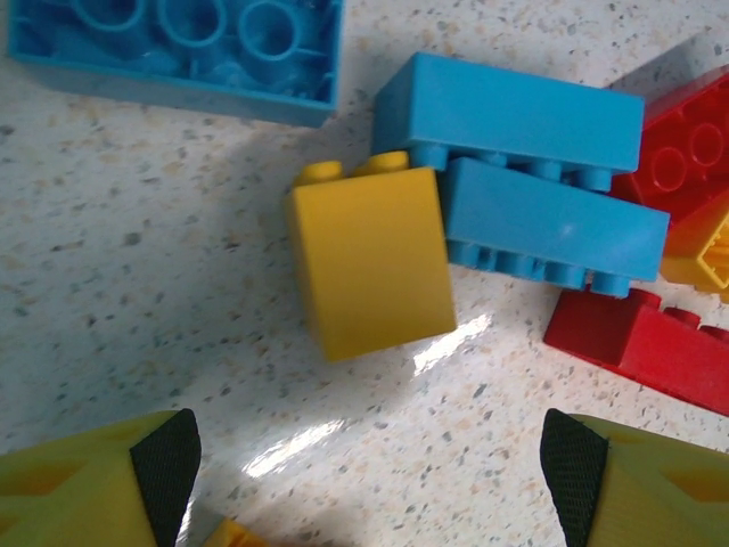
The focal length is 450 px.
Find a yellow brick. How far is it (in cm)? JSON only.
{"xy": [370, 262], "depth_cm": 9.6}
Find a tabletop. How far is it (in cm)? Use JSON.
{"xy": [114, 285], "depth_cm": 11.2}
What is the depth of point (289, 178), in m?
0.12
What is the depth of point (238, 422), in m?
0.12
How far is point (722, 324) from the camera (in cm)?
16.8
